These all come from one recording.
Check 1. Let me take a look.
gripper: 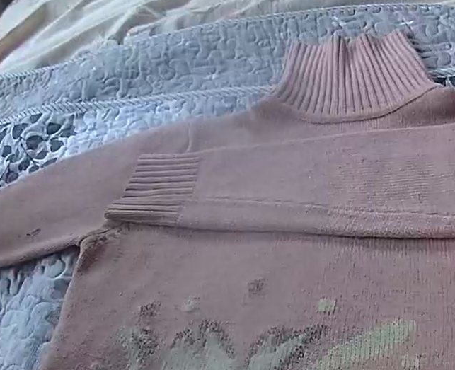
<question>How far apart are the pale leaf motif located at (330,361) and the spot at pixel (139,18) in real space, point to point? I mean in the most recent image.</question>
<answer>62.6 cm</answer>
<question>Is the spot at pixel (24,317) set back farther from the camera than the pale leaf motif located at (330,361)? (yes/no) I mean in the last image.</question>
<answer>yes</answer>
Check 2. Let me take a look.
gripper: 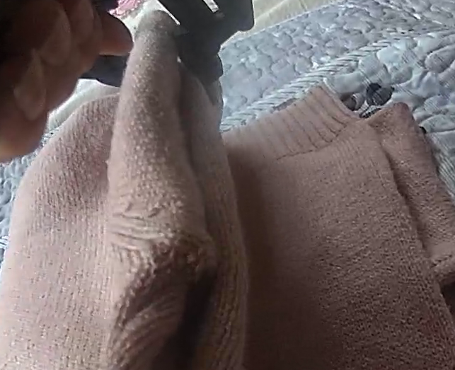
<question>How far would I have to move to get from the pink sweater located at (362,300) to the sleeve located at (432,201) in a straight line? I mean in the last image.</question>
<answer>6.8 cm</answer>
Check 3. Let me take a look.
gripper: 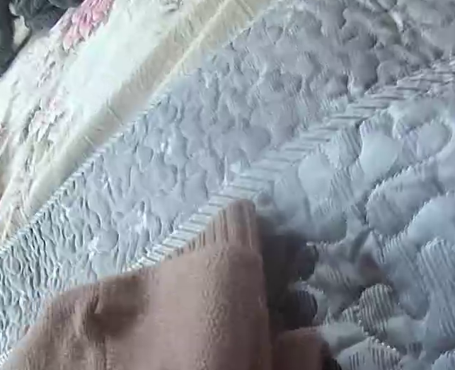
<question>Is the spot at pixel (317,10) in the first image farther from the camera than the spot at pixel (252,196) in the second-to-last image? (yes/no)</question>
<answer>yes</answer>
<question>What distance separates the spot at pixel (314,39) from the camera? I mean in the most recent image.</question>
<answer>23.3 cm</answer>
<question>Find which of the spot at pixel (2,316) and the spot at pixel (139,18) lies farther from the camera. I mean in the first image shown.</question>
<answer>the spot at pixel (139,18)</answer>
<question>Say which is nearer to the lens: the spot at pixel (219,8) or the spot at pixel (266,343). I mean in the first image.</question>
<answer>the spot at pixel (266,343)</answer>
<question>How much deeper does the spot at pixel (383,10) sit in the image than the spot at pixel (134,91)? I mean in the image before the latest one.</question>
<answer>26.3 cm</answer>
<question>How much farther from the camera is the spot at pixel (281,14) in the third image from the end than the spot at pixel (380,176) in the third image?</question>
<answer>44.1 cm</answer>
